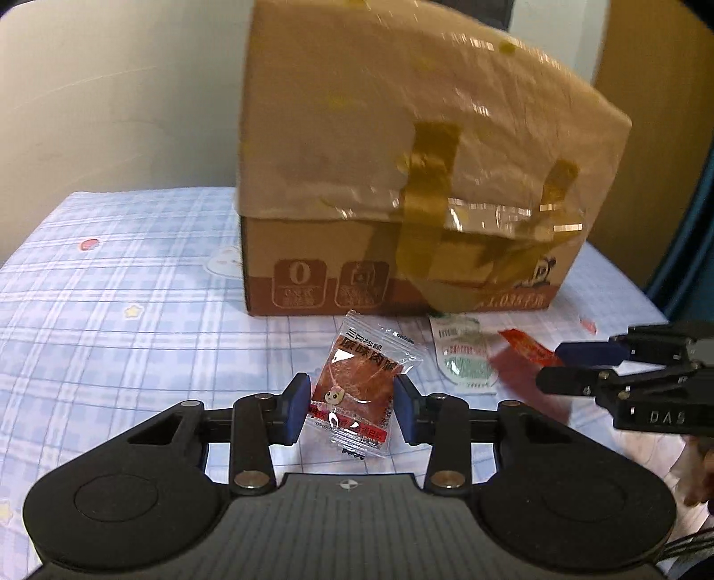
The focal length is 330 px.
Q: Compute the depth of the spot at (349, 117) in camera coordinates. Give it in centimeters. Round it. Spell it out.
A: Seventeen centimetres
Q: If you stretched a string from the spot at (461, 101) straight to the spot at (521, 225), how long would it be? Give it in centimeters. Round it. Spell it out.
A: Eleven centimetres
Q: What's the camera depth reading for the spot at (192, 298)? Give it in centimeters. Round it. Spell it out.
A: Twenty-six centimetres
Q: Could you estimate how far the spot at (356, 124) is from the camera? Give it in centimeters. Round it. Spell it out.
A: Seventeen centimetres
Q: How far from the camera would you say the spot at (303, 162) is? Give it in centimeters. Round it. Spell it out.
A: Eighteen centimetres
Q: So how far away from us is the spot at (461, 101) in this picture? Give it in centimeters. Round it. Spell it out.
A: Seventeen centimetres
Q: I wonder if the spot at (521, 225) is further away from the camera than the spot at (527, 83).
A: Yes
